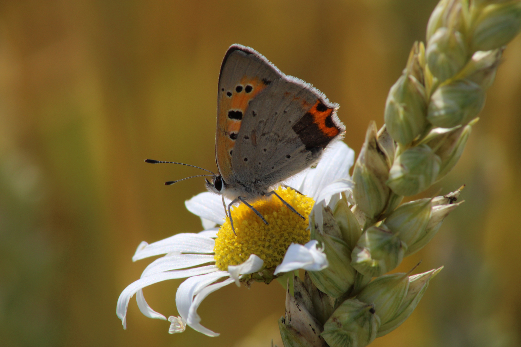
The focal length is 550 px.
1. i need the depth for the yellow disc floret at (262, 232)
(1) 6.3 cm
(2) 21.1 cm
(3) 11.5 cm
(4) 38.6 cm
(1)
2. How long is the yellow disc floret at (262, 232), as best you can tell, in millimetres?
13 mm.
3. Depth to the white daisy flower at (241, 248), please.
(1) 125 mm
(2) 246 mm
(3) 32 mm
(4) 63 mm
(4)
